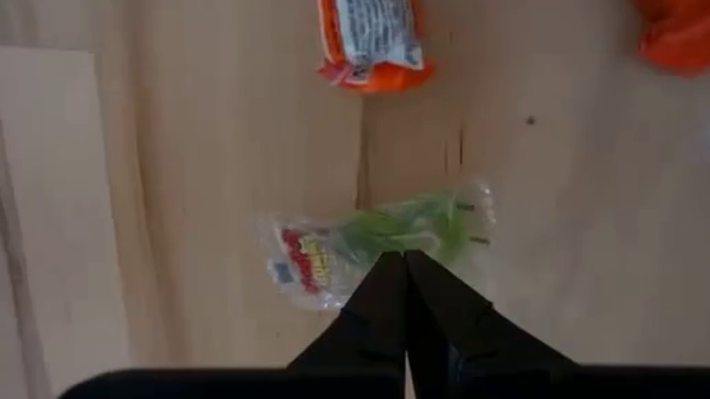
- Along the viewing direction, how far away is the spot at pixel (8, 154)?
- The spot at pixel (8, 154) lies at roughly 16.5 cm from the camera.
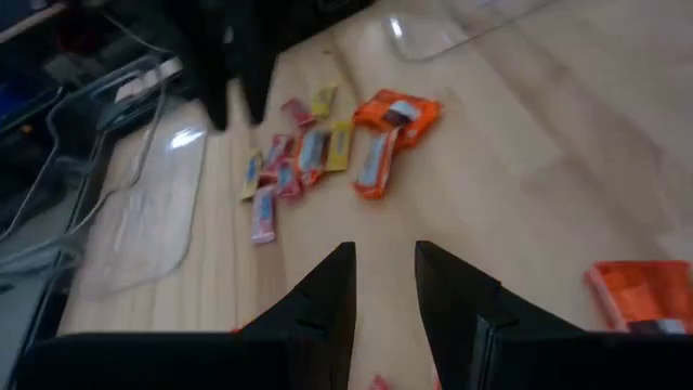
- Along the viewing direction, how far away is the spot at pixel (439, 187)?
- The spot at pixel (439, 187) lies at roughly 29.1 cm from the camera.
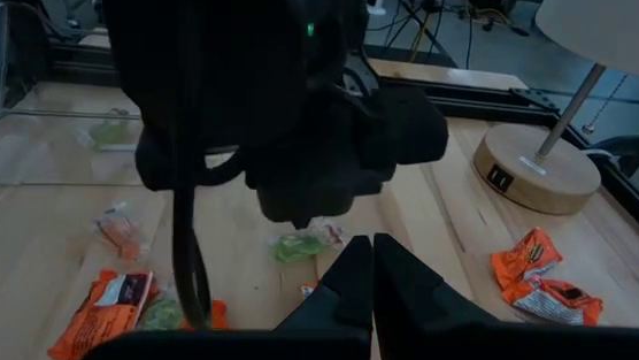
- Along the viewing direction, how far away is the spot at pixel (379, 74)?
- The spot at pixel (379, 74) lies at roughly 62.5 cm from the camera.
